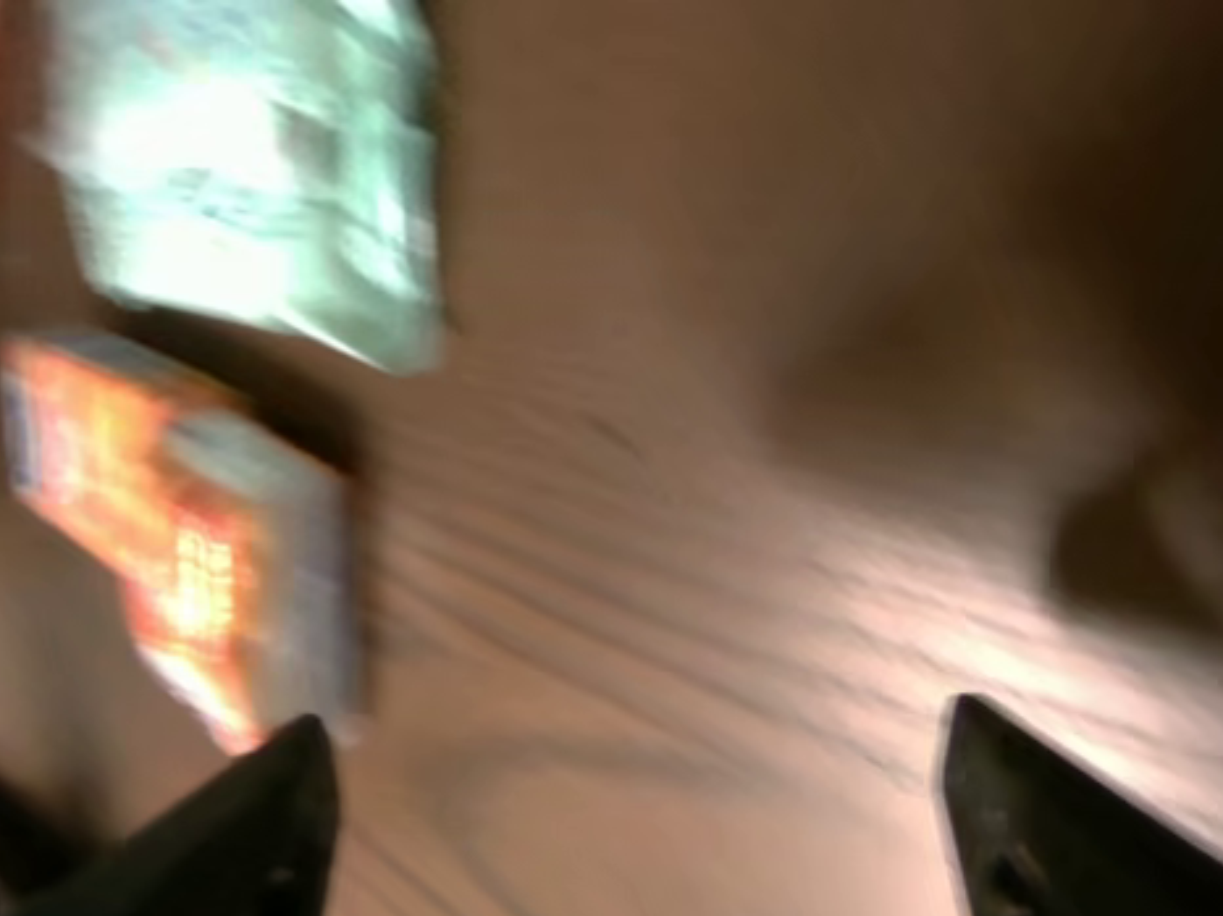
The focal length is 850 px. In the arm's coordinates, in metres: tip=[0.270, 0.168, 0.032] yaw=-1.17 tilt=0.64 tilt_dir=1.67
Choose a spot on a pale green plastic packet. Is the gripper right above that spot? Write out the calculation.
Pale green plastic packet: at (242, 148)
Spot straight below the gripper: (800, 634)
Gap right in the image ≈ -0.100 m
Gap up in the image ≈ 0.075 m
Image right, in the arm's axes = (cos(yaw), sin(yaw)) = (cos(-1.17), sin(-1.17)) = (0.390, -0.921)
Image up, in the arm's axes = (-sin(yaw), cos(yaw)) = (0.921, 0.390)
Move = gap right · image right + gap up · image up = -0.100 · (0.390, -0.921) + 0.075 · (0.921, 0.390) = (0.030, 0.121) m
Goal = tip + move = (0.270, 0.168) + (0.030, 0.121) = (0.300, 0.289) m
Distance to move = √(0.030² + 0.121²) = 0.125 m
Lined up (within 0.02 m)? 0.125 ≥ 0.02, so no
